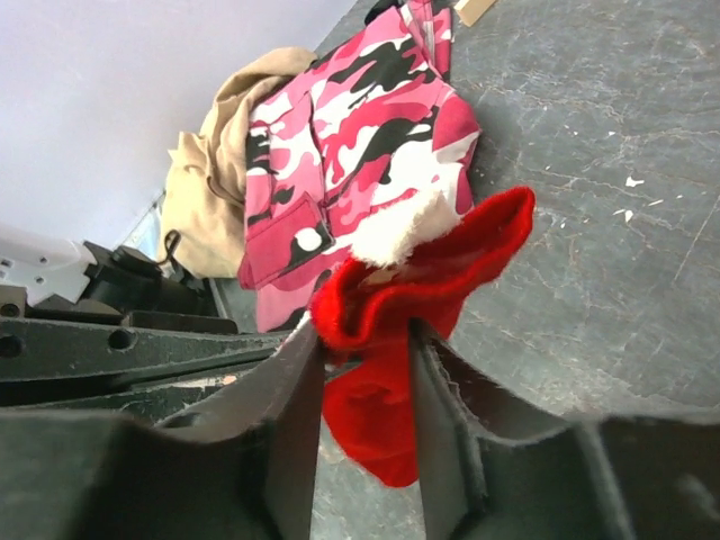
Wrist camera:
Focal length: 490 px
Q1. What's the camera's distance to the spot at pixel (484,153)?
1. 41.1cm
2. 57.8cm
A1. 1

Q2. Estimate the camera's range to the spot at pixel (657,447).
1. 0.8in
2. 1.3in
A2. 2

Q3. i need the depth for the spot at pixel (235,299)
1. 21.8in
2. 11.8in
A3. 1

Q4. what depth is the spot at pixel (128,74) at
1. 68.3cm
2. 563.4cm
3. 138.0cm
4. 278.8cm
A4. 1

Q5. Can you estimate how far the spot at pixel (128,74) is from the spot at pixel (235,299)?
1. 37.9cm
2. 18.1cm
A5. 1

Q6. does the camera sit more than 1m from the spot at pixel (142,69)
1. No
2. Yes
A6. 1

